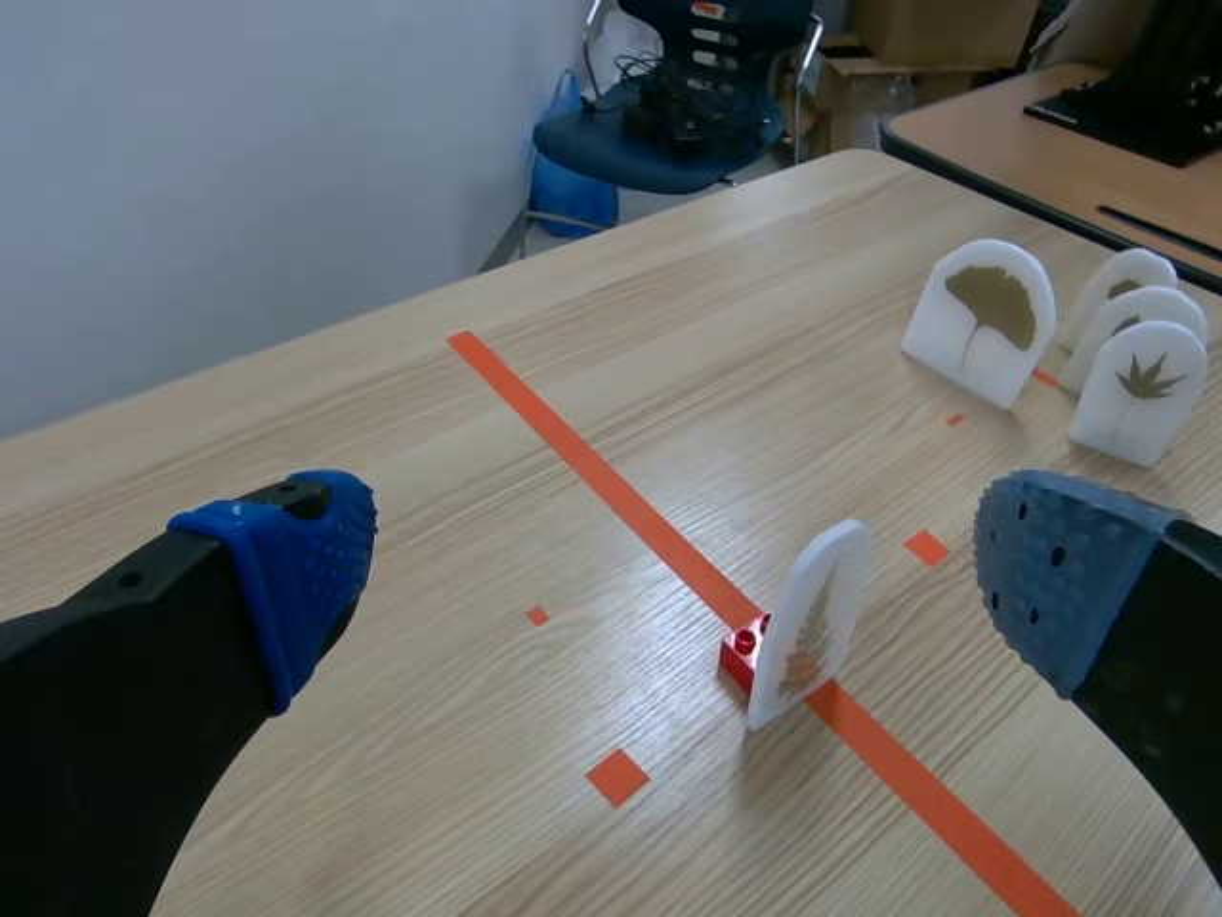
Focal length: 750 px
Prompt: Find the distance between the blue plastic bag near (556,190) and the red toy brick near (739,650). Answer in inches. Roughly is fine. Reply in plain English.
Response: distance from the blue plastic bag near (556,190) to the red toy brick near (739,650) is roughly 66 inches

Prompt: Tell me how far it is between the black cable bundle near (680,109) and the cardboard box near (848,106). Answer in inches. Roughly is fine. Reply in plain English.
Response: Going straight from the black cable bundle near (680,109) to the cardboard box near (848,106) covers 26 inches.

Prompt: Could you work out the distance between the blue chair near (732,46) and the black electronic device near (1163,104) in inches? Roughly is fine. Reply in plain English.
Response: Measured point to point, the blue chair near (732,46) and the black electronic device near (1163,104) are 29 inches apart.

